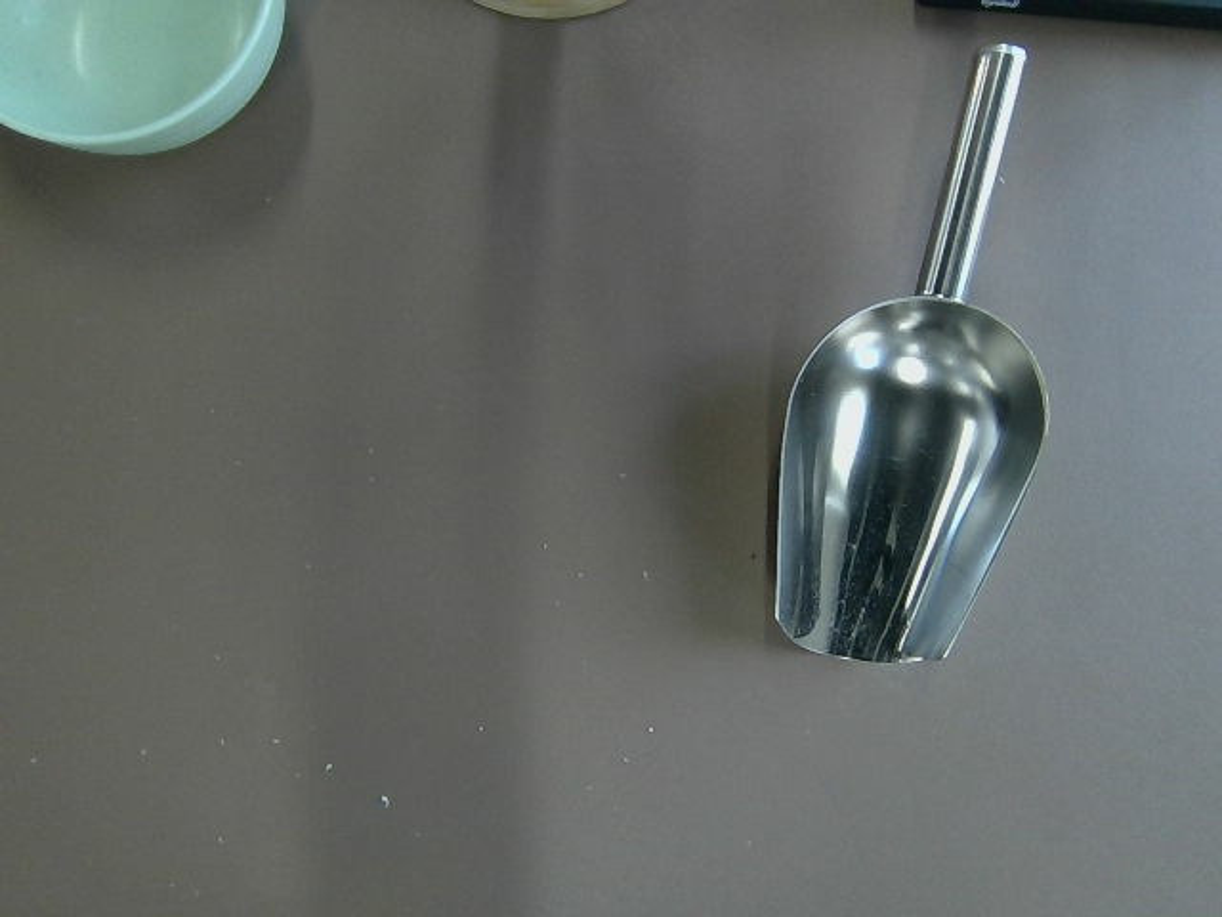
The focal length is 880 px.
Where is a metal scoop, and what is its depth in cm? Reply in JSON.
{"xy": [919, 402], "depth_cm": 34.3}
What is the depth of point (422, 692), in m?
0.366
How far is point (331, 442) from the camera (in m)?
0.370
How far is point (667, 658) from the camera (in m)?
0.366
